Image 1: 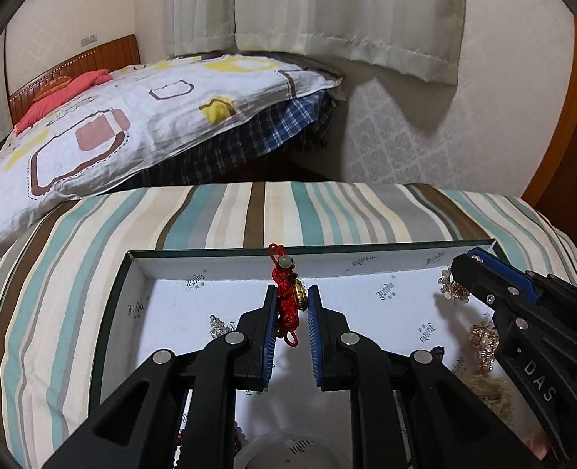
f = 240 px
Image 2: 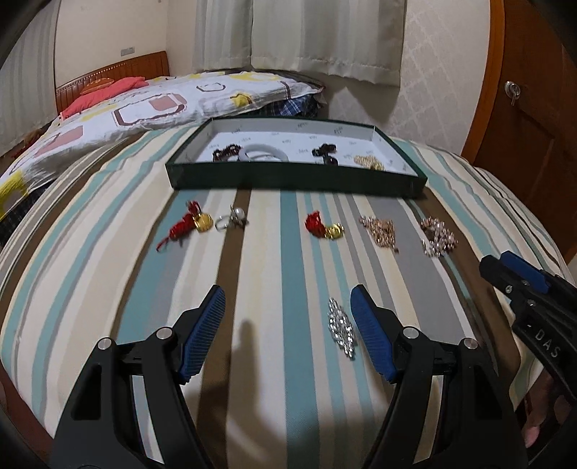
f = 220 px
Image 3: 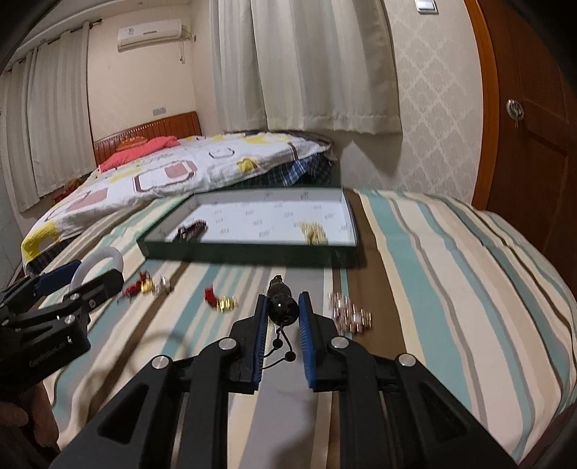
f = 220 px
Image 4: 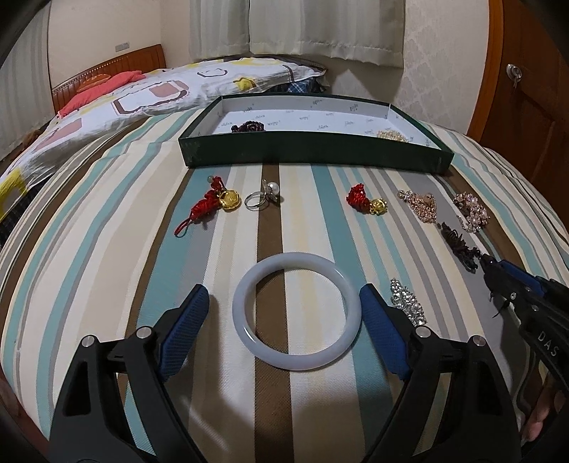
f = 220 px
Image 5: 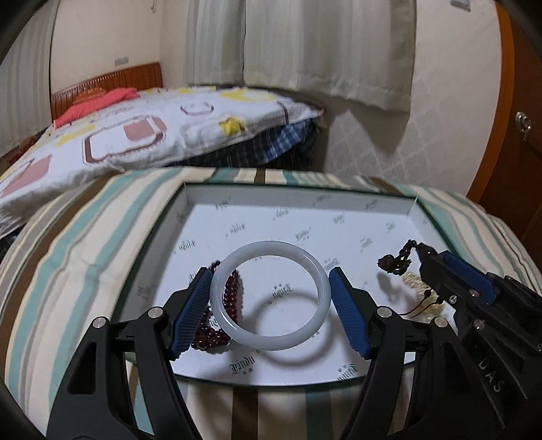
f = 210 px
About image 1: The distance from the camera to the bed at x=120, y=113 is 15.4 inches.
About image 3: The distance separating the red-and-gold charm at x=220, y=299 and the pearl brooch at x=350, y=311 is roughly 5.3 inches.
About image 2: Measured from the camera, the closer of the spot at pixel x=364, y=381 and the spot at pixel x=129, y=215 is the spot at pixel x=364, y=381.
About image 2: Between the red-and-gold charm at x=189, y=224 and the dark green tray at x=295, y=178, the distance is 4.9 inches.
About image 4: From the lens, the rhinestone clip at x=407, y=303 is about 4.2 inches away.
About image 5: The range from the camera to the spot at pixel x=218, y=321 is 3.9 inches.
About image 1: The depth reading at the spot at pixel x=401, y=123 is 25.4 inches.
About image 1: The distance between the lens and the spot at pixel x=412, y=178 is 28.9 inches.
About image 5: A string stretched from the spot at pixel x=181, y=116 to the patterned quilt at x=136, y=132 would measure 6.5 inches.
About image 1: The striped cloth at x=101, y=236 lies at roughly 7.8 inches from the camera.
